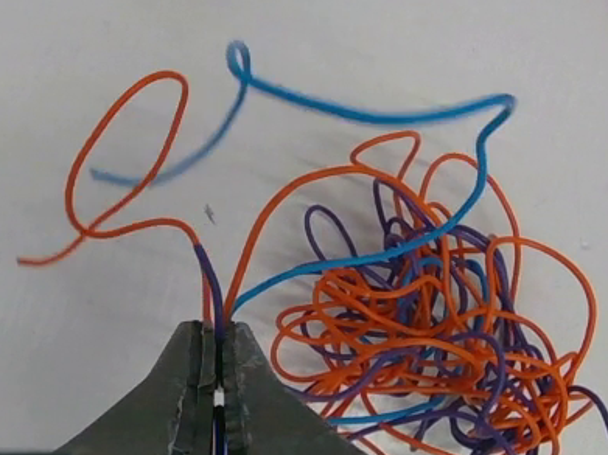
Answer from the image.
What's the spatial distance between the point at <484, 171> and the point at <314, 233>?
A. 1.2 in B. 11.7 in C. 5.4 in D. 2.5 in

D.

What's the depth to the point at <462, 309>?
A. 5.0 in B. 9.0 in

B.

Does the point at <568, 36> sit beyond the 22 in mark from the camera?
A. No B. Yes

A.

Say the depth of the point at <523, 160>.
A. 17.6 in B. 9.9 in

B.

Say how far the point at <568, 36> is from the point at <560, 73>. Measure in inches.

0.6 in

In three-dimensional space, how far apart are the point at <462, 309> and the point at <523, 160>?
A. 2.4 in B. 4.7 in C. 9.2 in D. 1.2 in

A.

